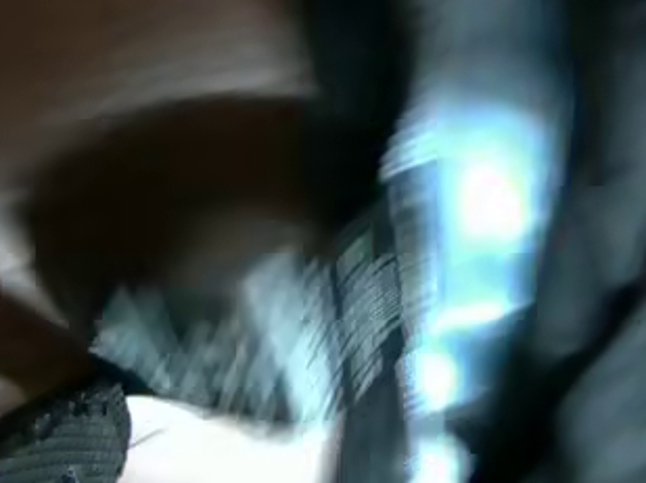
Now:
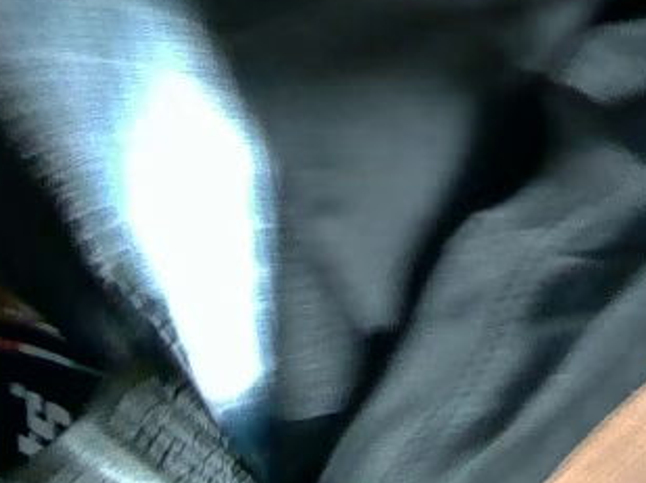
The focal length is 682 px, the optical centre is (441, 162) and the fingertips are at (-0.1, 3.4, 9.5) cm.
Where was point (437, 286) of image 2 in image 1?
out of view
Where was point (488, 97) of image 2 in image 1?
out of view
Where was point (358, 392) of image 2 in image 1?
[599, 337]
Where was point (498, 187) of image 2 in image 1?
out of view
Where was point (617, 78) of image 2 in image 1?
out of view
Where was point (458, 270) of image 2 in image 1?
out of view
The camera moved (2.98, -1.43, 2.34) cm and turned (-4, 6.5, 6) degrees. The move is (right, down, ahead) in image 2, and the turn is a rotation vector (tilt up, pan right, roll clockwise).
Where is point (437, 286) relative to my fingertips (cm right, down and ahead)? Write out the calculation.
In image 1: out of view, so can't triangulate
Depth by eye ~ 11.5 cm
Right of the camera = (x - centre x) * depth / focal length = (437 - 441) * 11.5 / 682 = -0.1 cm
Down from the camera = (y - centre y) * depth / focal length = (286 - 162) * 11.5 / 682 = 2.1 cm
From the fingertips = (right, down, depth) - fingertips = (-0.1, 2.1, 11.5) - (-0.1, 3.4, 9.5) = (0.0, -1.3, 2.0) cm
If I closed now, would that point be between the fingertips? no
